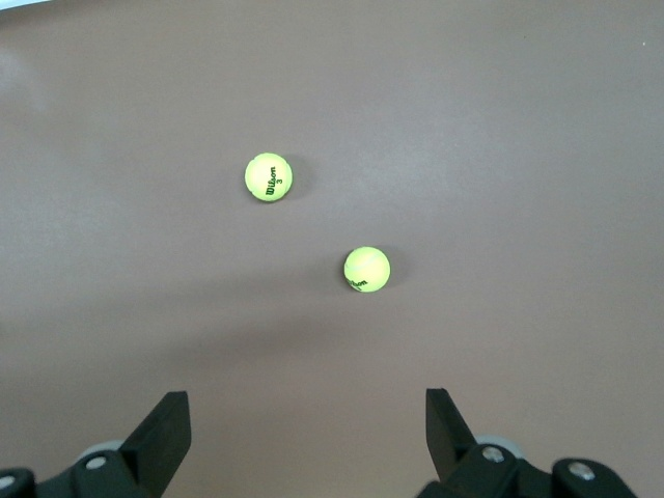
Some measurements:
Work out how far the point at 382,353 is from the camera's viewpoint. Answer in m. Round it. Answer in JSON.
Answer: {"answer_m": 0.65}
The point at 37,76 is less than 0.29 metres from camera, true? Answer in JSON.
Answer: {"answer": false}
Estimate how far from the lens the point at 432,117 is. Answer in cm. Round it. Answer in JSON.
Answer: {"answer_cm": 61}
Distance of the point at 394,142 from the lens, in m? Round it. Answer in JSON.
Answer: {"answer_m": 0.62}
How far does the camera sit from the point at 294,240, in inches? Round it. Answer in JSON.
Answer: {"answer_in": 25}
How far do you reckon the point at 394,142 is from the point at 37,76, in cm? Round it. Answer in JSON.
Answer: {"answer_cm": 56}
